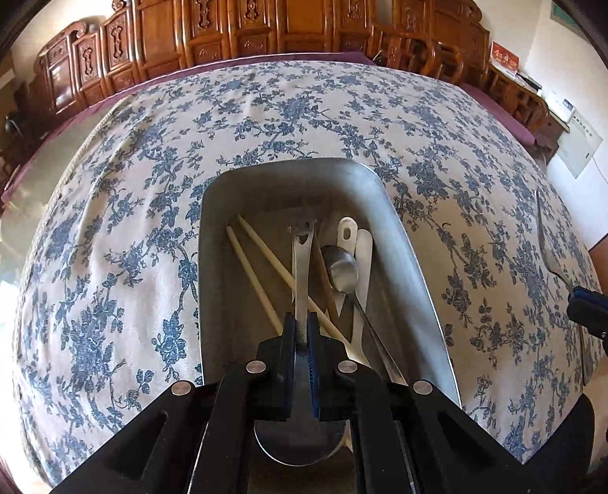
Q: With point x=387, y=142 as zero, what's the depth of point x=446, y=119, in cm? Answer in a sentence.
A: My estimate is 7.3 centimeters.
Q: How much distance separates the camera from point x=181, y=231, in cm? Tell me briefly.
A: Estimated at 19.9 centimeters.
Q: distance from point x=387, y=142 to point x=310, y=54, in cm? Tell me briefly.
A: roughly 95.1 centimeters
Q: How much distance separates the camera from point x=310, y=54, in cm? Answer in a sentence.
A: I'd estimate 85.5 centimeters.
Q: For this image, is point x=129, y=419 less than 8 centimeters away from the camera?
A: no
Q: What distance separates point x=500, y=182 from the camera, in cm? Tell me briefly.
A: Depth: 26.9 centimeters.
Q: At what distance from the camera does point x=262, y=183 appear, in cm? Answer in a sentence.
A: I'd say 17.7 centimeters.
